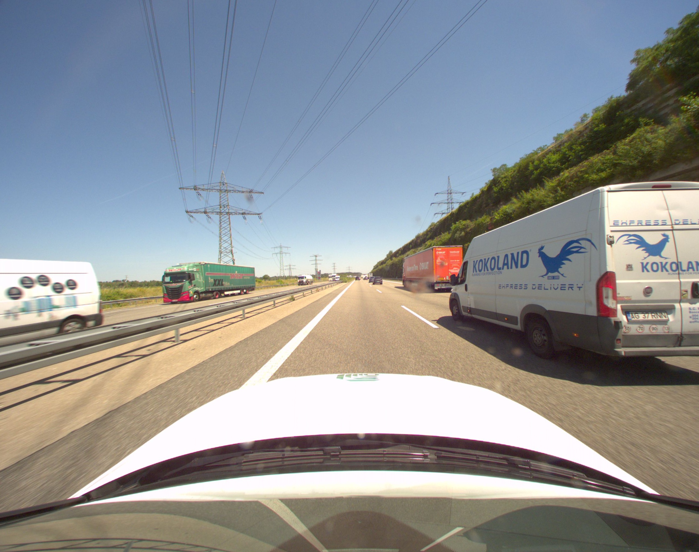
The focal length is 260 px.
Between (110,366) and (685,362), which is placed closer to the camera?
(685,362)

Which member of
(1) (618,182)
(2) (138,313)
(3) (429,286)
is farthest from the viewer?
(3) (429,286)

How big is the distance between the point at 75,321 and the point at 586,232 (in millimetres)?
12715

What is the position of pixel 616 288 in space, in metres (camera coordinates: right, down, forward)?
(3.30, 0.17, 3.30)

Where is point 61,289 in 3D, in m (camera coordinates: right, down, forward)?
(-8.59, 0.44, 7.67)

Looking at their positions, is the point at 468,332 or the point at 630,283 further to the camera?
the point at 468,332

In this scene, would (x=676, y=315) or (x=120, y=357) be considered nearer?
(x=676, y=315)

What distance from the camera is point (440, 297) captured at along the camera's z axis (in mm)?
18079

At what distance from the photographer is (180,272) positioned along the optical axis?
26.0 meters

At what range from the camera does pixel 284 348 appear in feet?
18.6

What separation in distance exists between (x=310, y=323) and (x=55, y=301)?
723cm

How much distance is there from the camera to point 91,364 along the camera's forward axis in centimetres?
512

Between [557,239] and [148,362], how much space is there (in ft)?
25.2

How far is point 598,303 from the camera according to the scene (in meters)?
3.54

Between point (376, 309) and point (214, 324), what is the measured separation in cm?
673

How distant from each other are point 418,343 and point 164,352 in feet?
18.2

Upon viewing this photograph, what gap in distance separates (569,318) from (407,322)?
4.93 metres

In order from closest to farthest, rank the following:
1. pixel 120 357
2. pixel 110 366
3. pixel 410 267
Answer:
pixel 110 366, pixel 120 357, pixel 410 267

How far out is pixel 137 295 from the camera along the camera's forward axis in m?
10.3

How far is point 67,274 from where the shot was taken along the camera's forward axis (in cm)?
792

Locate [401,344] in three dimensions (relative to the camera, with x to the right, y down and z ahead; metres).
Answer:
(1.03, 1.51, 5.69)

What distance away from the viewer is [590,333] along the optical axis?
3.72 m

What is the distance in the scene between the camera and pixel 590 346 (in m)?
3.72
